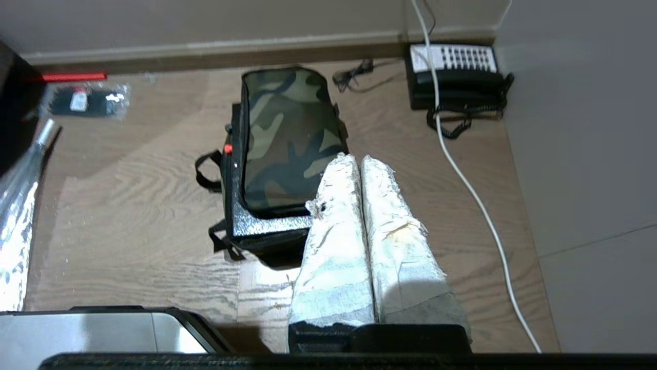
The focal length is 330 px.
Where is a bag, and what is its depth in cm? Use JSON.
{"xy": [286, 130], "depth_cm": 59.5}
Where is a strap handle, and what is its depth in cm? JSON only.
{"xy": [208, 184], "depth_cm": 73.5}
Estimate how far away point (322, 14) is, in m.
0.734
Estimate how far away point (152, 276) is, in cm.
68.7
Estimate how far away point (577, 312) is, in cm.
56.0
